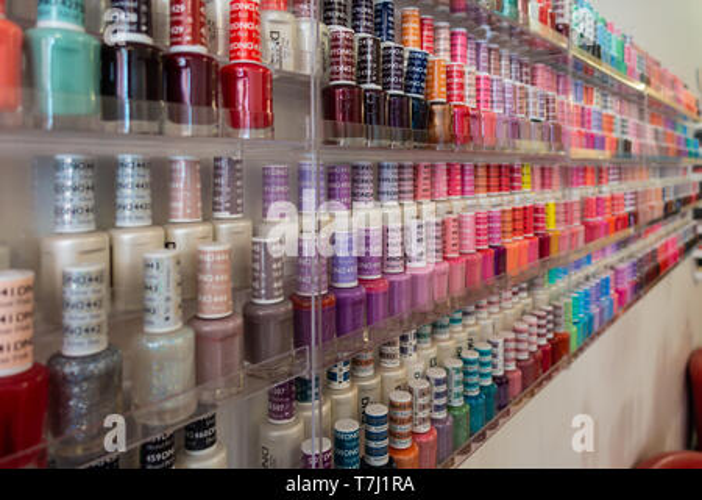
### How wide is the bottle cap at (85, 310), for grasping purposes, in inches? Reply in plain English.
Measured across, the bottle cap at (85, 310) comes to 0.6in.

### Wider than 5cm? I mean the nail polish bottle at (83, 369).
nope

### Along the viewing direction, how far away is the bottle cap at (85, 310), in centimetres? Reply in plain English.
The bottle cap at (85, 310) has a depth from the camera of 26.7cm.

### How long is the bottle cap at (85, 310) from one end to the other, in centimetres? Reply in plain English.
The overall length of the bottle cap at (85, 310) works out to 3.6cm.

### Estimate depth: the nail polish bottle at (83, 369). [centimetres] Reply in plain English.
Seen from the camera, the nail polish bottle at (83, 369) lies at a depth of 26.2cm.

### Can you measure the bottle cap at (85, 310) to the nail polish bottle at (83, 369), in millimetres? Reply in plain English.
The segment joining the bottle cap at (85, 310) and the nail polish bottle at (83, 369) has a length of 23mm.

